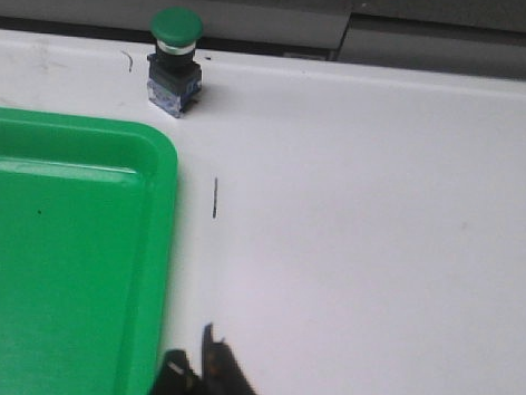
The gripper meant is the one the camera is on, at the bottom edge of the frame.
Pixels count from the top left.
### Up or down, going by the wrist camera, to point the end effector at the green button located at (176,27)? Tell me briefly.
Up, in its own frame.

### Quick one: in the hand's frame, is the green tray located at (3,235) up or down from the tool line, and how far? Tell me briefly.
It's 57 mm down in the gripper's frame.

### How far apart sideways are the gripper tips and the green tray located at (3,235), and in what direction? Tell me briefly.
131 mm to the left, roughly.

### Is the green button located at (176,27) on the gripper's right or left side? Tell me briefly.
Looks like left.

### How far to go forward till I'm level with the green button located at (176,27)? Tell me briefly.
About 330 mm along the axis.

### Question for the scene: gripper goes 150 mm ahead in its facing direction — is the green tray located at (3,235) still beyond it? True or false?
True.

